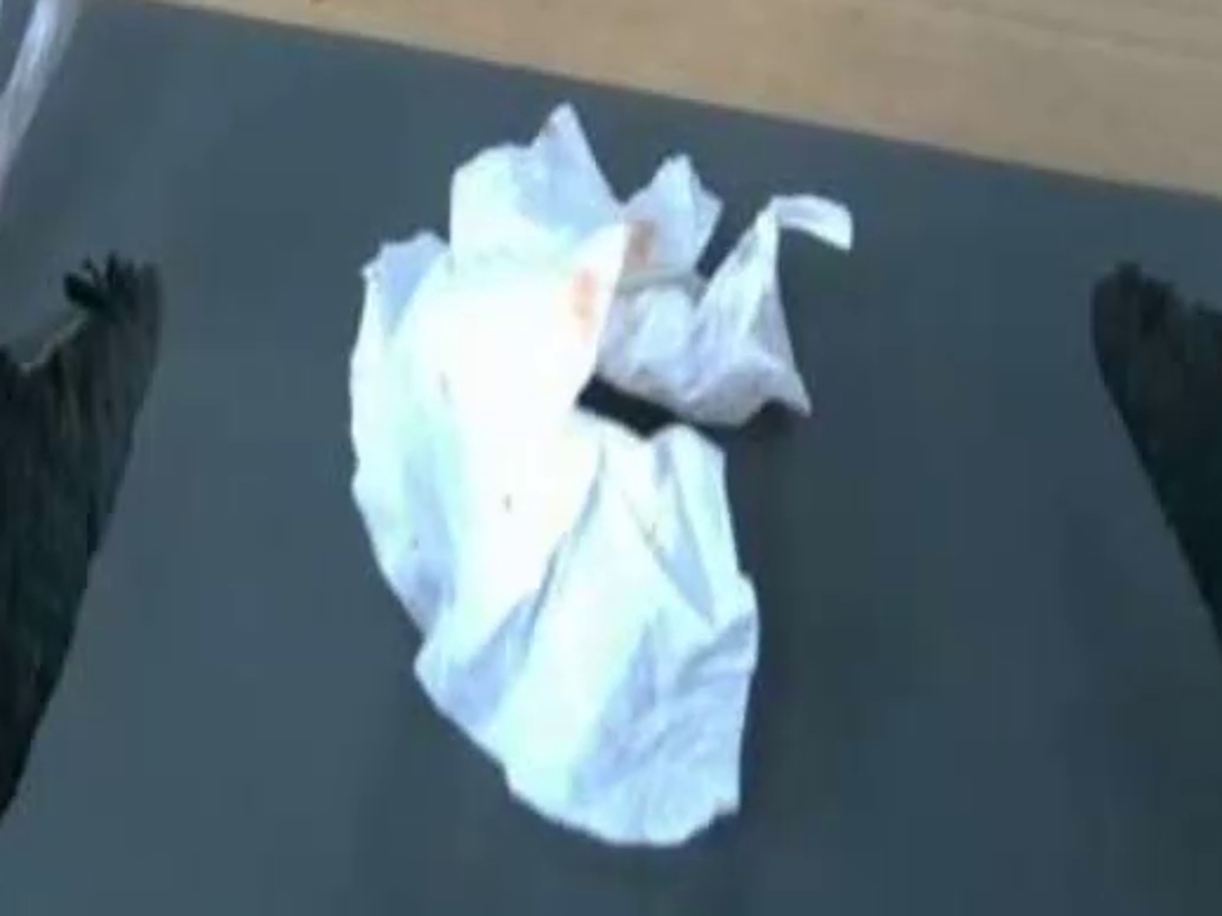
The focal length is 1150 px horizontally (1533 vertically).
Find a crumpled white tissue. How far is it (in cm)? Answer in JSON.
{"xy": [578, 498], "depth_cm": 16.2}
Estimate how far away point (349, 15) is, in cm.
23.3
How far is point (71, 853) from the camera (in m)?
0.157
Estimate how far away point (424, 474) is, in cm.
17.6
